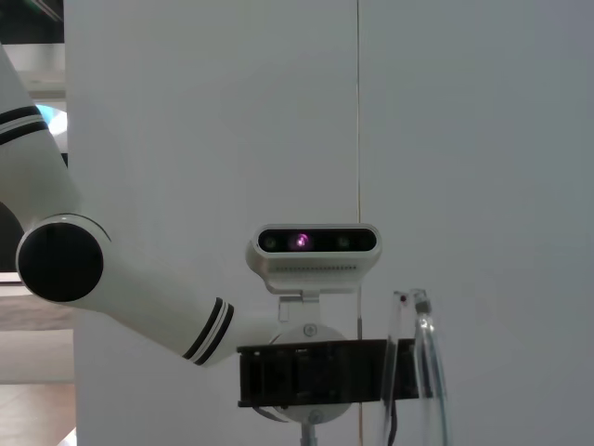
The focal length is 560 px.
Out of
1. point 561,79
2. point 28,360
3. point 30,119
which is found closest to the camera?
point 30,119

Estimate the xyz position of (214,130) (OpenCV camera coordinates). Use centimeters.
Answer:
(-12.1, -12.8, 76.9)

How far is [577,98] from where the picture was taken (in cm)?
75.8

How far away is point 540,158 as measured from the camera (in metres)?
0.765

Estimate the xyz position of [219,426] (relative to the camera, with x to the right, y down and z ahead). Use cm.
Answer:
(-11.8, 28.4, 79.5)

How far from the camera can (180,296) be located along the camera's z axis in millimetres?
438

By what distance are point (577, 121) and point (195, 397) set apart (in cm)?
64.5

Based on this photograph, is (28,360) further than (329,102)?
Yes

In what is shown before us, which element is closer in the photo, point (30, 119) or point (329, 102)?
point (30, 119)

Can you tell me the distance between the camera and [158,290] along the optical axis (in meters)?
0.427

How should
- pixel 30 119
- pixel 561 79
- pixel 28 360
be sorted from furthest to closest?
pixel 28 360 → pixel 561 79 → pixel 30 119

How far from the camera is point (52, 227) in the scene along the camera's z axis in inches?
15.40

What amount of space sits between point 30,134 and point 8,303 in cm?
625.6

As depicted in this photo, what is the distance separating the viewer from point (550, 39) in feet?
2.463

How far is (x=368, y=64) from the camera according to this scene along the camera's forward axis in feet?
2.484

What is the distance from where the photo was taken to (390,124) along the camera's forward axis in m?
0.764

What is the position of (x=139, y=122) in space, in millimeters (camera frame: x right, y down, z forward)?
(-223, -139, 769)

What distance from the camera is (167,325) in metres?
0.435

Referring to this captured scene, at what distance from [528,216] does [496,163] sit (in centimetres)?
8.4

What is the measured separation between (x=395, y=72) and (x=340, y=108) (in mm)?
88

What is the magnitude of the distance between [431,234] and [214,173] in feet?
1.016

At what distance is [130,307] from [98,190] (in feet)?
1.326
